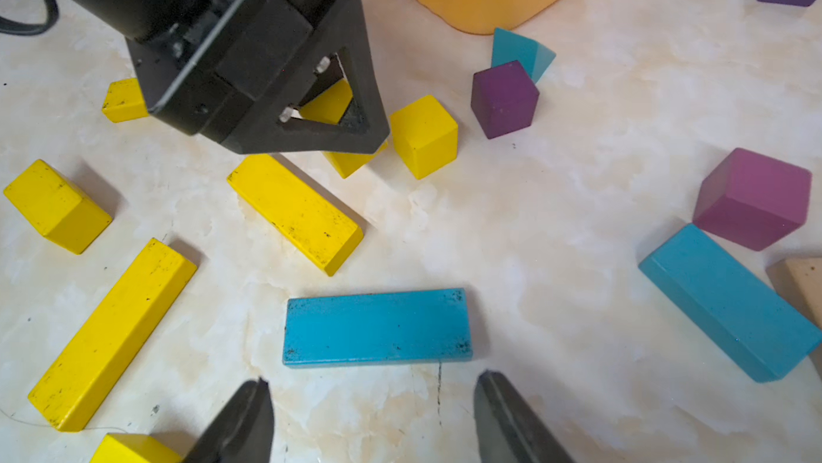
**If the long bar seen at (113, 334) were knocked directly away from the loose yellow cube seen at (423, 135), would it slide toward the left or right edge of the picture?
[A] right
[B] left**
B

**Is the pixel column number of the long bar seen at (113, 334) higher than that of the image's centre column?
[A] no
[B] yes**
A

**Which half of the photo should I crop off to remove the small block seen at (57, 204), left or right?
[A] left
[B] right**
A

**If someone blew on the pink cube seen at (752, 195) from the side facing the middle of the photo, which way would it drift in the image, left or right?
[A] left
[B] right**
B

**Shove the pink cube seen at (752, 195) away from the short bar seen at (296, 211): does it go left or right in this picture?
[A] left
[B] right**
B

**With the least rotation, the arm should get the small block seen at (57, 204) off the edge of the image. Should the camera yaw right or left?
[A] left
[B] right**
B

